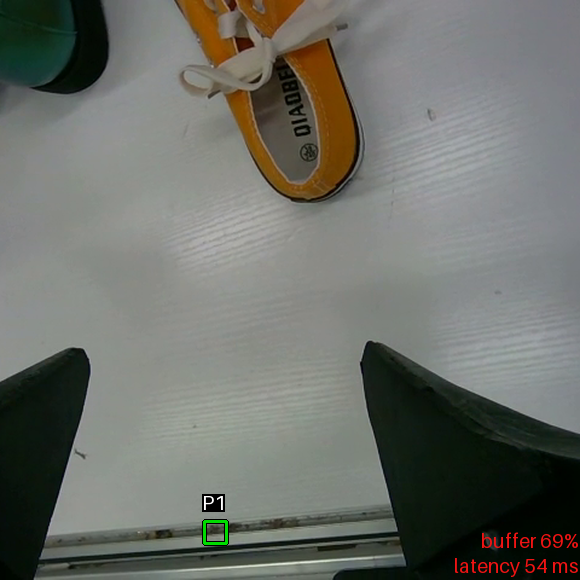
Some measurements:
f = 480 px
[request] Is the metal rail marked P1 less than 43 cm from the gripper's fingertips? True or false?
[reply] true
